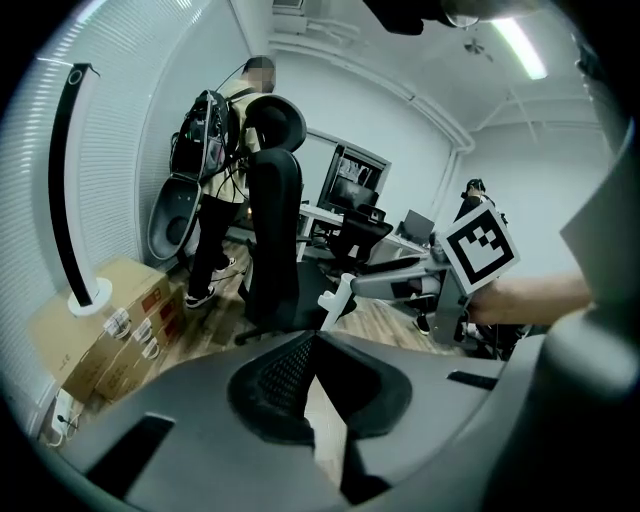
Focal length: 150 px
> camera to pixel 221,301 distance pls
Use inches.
41.0 in
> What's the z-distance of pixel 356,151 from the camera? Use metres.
1.952 m
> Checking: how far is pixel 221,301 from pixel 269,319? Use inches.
29.2 in
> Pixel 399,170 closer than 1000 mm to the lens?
no
